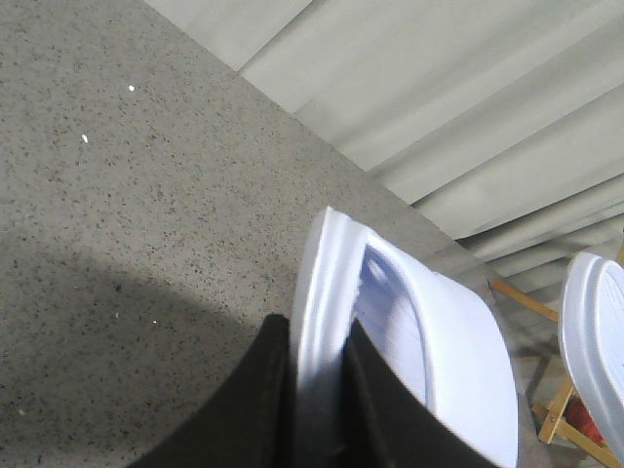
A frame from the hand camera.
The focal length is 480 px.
The actual distance between the spot at (425, 242) and the spot at (564, 175) is close to 0.244 m.
Judging by eye, the spot at (225, 398) is 0.077 m from the camera.
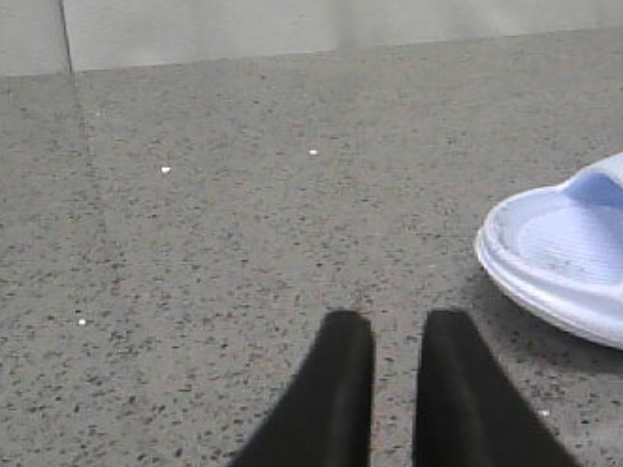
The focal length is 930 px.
The actual distance between the spot at (524, 300) and the spot at (546, 53) is close to 0.341 m.
Judging by eye, the spot at (407, 309) is 0.323 m from the camera.
